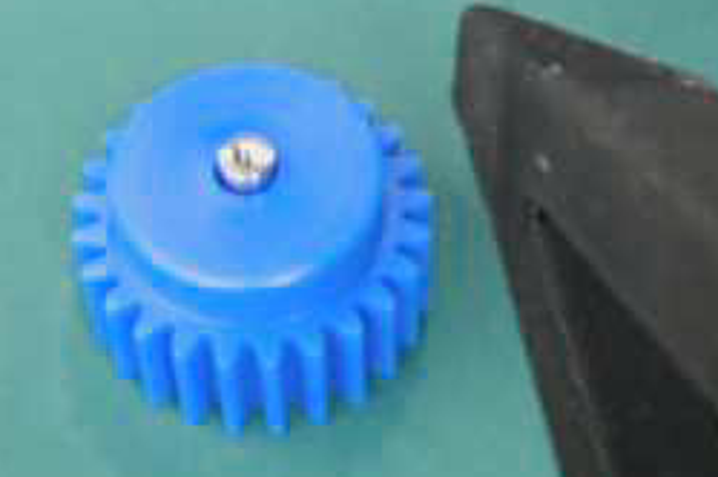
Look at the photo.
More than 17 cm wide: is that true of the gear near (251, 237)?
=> No
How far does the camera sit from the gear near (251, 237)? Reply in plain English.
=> In this image, the depth of the gear near (251, 237) is roughly 0.388 m.
